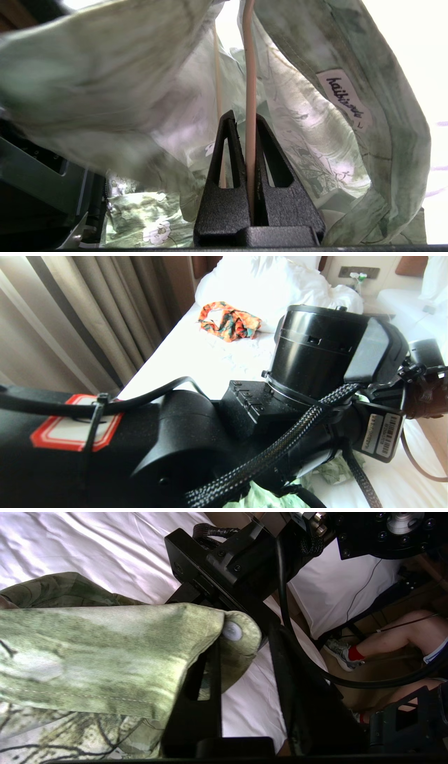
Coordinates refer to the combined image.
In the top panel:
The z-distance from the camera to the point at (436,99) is 355 millimeters.
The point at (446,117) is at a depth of 335 millimeters.
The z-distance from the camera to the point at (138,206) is 349 millimeters.
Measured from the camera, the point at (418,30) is 440 millimeters away.
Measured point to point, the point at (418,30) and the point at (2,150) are 699 millimeters apart.
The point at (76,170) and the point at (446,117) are 609 millimeters apart.
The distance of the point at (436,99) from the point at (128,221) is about 524 millimeters.
